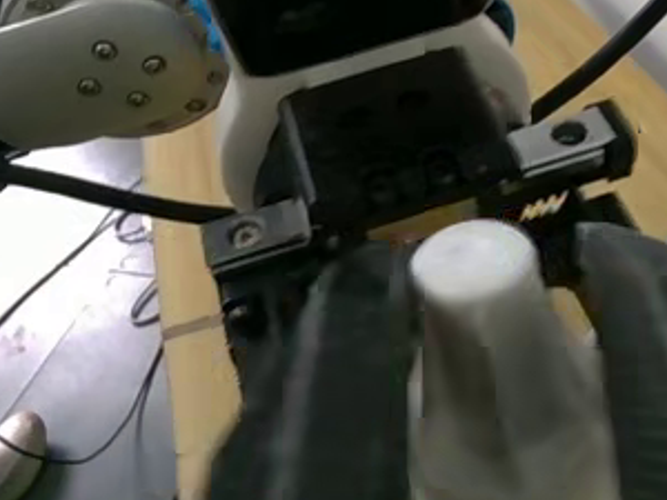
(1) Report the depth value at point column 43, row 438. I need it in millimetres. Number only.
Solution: 1352
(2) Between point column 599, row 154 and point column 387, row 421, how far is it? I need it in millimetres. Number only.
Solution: 88
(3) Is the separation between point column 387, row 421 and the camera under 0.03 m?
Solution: No
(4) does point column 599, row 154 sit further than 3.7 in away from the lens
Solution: Yes
